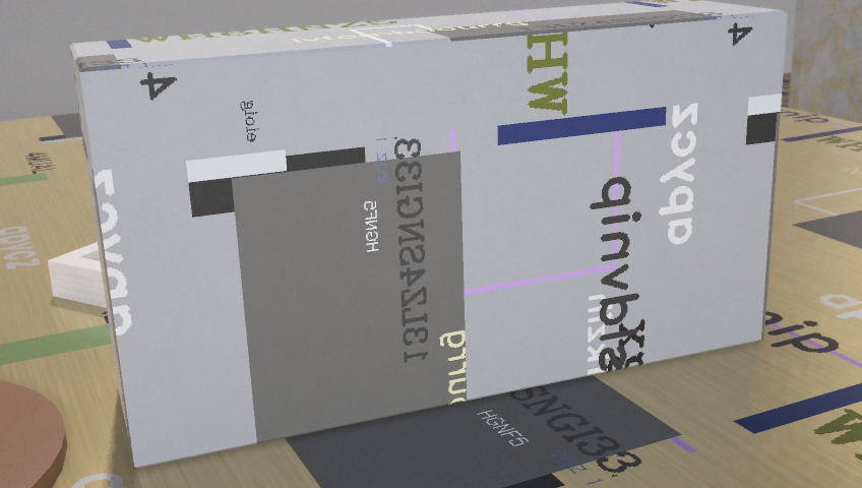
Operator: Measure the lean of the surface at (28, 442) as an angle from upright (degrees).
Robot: 90
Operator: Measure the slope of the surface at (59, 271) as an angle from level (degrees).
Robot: 90
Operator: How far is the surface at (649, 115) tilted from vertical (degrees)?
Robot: 0
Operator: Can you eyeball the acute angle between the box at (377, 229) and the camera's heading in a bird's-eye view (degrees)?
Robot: 70
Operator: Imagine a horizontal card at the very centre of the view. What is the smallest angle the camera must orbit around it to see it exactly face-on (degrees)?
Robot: 72
